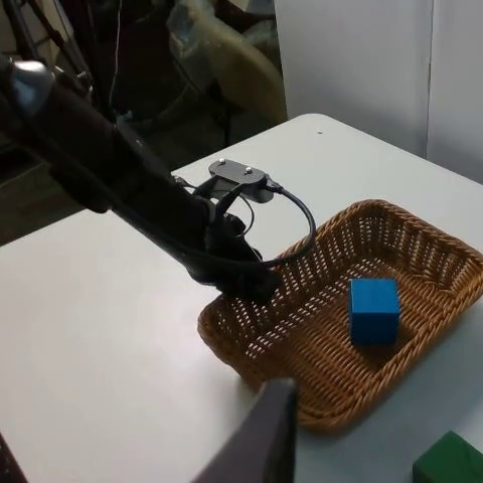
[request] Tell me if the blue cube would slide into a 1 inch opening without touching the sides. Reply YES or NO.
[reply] NO
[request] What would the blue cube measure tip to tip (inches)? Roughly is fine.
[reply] 3
